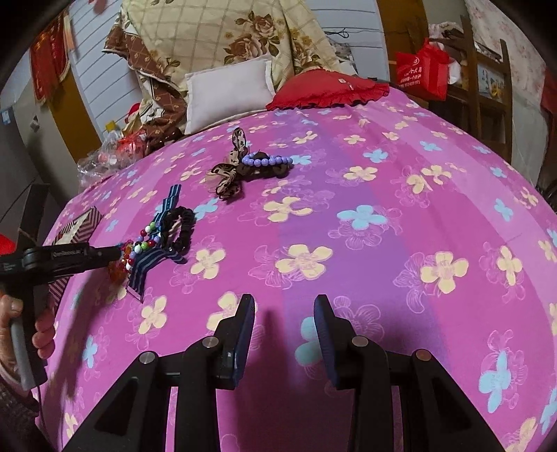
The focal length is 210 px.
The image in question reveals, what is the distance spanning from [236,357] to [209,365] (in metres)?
0.011

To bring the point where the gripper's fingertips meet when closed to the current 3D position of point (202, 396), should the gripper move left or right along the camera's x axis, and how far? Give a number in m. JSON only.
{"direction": "left", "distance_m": 0.024}

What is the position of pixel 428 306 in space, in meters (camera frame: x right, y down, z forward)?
(0.105, 0.042, 0.121)

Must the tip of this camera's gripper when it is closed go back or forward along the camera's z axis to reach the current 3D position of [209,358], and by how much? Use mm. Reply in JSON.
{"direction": "back", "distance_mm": 62}

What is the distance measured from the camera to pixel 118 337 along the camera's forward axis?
157 mm

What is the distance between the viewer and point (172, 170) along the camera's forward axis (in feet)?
1.333

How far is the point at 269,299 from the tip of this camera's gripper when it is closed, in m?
0.030

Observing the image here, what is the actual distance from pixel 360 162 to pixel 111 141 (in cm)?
116.2

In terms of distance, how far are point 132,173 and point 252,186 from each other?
520mm

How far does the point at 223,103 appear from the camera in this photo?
0.717 m

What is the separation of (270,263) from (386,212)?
0.400 ft

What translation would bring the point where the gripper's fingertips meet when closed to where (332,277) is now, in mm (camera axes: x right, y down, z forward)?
(39, -13, 29)

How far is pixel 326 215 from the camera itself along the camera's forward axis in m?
0.205

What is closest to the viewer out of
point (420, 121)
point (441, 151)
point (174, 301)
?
point (174, 301)

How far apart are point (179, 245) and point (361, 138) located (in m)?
0.320

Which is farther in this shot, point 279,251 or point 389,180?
point 389,180

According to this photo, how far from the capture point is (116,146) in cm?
74.6

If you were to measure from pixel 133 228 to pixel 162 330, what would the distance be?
0.212 metres

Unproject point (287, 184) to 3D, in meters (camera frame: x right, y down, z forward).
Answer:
(0.008, -0.076, 0.256)

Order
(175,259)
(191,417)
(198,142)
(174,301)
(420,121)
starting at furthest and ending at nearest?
(198,142), (420,121), (175,259), (174,301), (191,417)

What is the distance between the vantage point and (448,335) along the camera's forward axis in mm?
103

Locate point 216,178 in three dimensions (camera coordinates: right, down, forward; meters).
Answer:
(-0.099, -0.106, 0.313)

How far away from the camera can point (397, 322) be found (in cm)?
12.2

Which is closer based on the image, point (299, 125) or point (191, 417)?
point (191, 417)

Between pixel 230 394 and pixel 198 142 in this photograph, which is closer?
pixel 230 394

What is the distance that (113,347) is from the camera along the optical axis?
0.493ft

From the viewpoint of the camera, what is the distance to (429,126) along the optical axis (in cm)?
32.9
